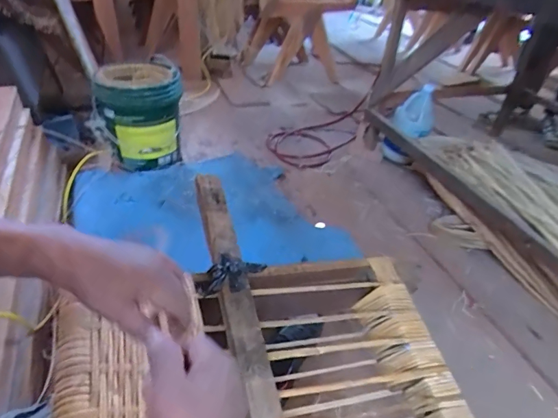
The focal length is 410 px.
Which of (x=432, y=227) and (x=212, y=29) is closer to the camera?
(x=432, y=227)

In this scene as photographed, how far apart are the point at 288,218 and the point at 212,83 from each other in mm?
1325

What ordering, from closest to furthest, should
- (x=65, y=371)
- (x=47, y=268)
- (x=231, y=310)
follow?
(x=47, y=268)
(x=65, y=371)
(x=231, y=310)

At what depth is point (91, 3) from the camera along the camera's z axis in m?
2.038

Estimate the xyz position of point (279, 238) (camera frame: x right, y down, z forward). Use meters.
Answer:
(0.001, 0.094, 1.293)

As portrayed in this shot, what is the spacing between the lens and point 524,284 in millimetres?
1132

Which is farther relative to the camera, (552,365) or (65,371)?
(552,365)

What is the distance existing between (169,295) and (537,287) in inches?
42.26

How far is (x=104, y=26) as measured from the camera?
2.086m

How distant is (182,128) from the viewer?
5.616ft

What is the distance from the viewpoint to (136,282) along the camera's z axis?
0.361m

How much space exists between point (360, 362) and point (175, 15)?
2187 mm

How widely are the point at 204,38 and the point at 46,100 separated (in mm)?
942

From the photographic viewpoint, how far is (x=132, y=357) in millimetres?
507

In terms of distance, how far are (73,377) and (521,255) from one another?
1.078m

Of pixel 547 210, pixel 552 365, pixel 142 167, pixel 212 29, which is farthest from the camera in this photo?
pixel 212 29

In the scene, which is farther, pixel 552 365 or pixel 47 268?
pixel 552 365

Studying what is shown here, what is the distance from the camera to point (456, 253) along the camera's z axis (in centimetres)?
126.1

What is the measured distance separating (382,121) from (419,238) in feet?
1.719

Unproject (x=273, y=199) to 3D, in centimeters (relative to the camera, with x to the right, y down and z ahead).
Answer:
(-1.9, -3.3, 136.9)

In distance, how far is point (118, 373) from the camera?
0.490 m

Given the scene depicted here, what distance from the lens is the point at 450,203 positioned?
4.419ft

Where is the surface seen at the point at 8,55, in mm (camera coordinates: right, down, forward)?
(-969, -551, 1474)
